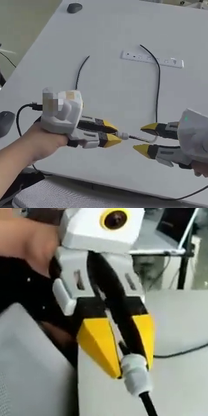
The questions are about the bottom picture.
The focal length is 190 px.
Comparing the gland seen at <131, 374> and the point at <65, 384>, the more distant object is the point at <65, 384>.
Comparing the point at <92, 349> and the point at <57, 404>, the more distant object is the point at <57, 404>.
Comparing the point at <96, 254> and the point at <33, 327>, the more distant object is the point at <33, 327>.
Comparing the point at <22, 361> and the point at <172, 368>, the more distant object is the point at <172, 368>.
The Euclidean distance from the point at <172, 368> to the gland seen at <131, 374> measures 27.4 cm.
